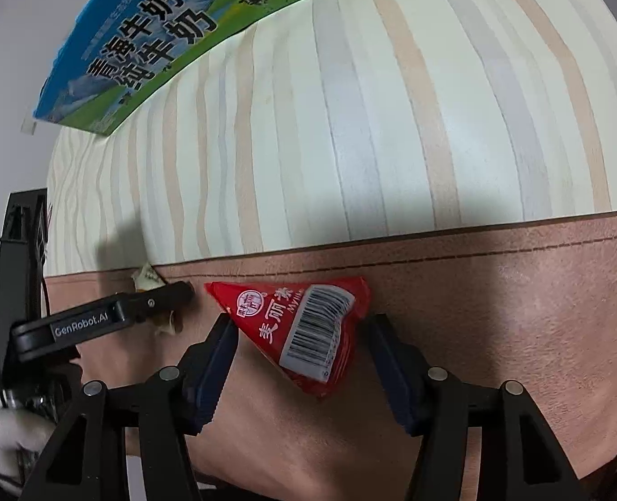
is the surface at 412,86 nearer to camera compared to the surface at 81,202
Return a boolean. True
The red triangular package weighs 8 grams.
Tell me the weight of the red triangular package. 8 grams
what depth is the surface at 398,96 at It's roughly 97mm from the lens.
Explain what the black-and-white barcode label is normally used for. It is scanned to identify a product, for example at a checkout.
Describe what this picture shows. An open black gripper is positioned around a small red triangular package with a barcode on a brown surface, with striped fabric and a blue and green carton with Chinese text beyond it.
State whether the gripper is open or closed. It is open.
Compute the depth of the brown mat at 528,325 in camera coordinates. Somewhere near 87mm.
